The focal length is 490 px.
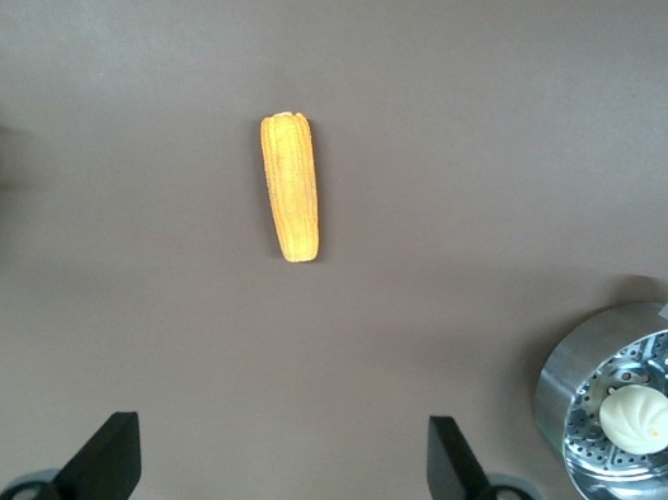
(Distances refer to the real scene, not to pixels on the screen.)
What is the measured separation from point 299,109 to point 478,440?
1.489 ft

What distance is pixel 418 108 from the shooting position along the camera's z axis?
0.520 meters

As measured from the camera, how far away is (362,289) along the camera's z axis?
567 mm

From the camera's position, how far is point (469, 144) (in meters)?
0.529

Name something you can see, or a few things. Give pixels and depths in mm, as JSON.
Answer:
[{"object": "white bun", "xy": [638, 418], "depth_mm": 552}]

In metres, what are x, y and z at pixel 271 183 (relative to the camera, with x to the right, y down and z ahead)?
(-0.065, -0.069, 0.504)

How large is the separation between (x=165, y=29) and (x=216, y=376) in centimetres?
39.2

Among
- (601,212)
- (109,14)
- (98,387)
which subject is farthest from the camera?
(98,387)

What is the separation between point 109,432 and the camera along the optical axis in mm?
132

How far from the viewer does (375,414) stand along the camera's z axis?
23.81 inches

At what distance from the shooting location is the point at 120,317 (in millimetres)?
571

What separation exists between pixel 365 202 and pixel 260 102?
0.507 ft

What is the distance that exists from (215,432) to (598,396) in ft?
1.536

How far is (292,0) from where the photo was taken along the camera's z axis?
493mm

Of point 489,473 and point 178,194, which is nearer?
point 178,194

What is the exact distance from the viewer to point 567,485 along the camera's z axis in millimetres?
633

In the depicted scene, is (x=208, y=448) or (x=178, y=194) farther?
(x=208, y=448)

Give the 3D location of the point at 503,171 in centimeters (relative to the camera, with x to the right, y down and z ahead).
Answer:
(18.4, -8.5, 53.7)
